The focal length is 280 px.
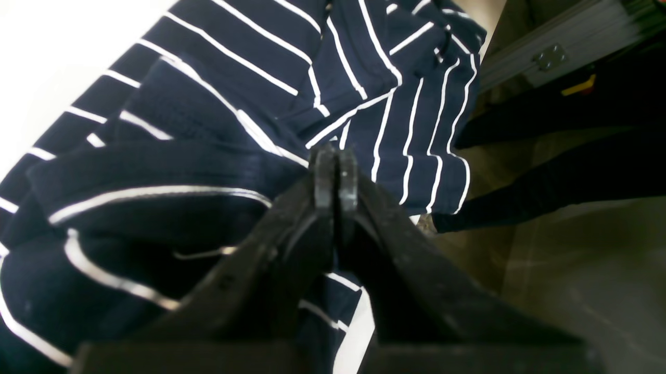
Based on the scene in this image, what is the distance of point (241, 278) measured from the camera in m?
0.062

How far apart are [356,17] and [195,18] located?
0.109 metres

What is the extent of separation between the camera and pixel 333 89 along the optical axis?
0.647ft

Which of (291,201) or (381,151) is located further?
(381,151)

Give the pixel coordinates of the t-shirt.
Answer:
(207, 120)

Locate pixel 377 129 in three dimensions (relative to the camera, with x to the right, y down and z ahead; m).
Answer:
(0.030, -0.046, 0.216)

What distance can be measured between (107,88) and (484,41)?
0.337 m

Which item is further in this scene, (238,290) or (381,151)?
(381,151)

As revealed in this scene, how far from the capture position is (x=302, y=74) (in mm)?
190

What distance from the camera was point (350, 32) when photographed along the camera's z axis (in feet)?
0.682

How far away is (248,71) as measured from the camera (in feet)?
0.570

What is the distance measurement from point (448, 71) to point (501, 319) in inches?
10.48

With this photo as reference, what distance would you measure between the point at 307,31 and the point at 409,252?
184mm

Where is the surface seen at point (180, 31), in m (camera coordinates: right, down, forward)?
(-0.092, -0.093, 0.163)

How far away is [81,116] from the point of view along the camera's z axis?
139 mm

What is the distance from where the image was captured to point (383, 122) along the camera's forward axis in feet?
0.720

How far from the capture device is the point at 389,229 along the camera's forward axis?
0.076 meters

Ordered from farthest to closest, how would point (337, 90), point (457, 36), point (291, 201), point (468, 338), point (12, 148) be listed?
point (457, 36), point (337, 90), point (12, 148), point (291, 201), point (468, 338)
